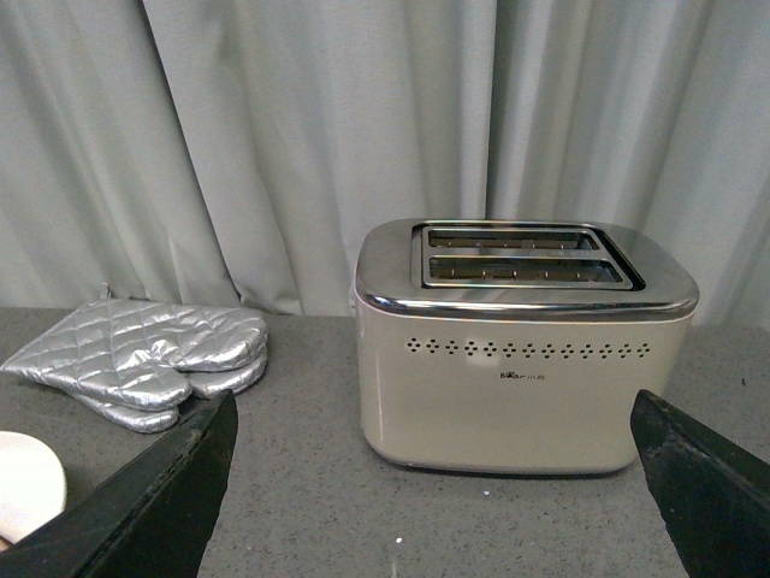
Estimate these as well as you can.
What is the Euclidean distance from the gripper fingertips to the toaster @ [511, 337], in m? Digits only. 0.242
